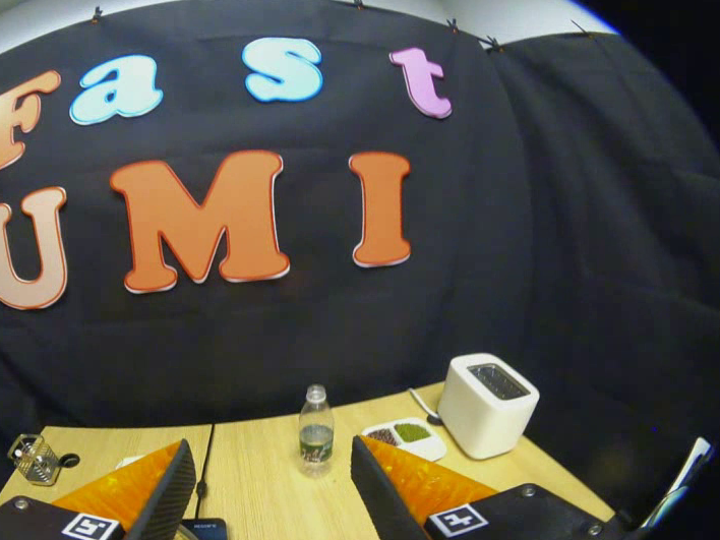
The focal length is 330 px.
1. What's the straight distance from the spot at (494,178) over to the spot at (234,302)?
a) 85.8 cm
b) 336.6 cm
c) 169.9 cm
d) 43.3 cm
a) 85.8 cm
2. Give me the direct distance from the spot at (227,384) to the spot at (72,395).
a) 27.4 cm
b) 17.2 cm
c) 43.8 cm
d) 10.8 cm
c) 43.8 cm
3. What's the distance to the spot at (398,349) from the camera position?
a) 86.3 cm
b) 44.4 cm
a) 86.3 cm
4. How much distance lies between the spot at (36,446) and the spot at (398,349), point to point?
a) 90.4 cm
b) 133.0 cm
c) 195.5 cm
d) 287.6 cm
a) 90.4 cm
5. Nearer to camera: the spot at (494,178), or the spot at (36,446)?
a) the spot at (494,178)
b) the spot at (36,446)
b) the spot at (36,446)
